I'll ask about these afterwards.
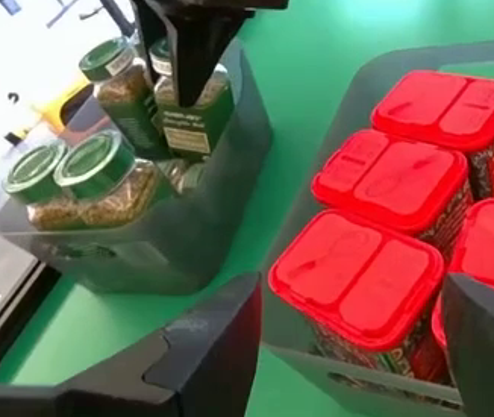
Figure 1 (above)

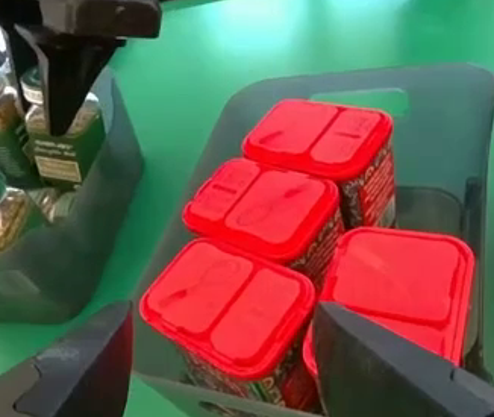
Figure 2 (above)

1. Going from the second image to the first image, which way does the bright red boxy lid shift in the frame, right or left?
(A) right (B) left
A
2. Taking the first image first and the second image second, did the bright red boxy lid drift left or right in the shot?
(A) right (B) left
B
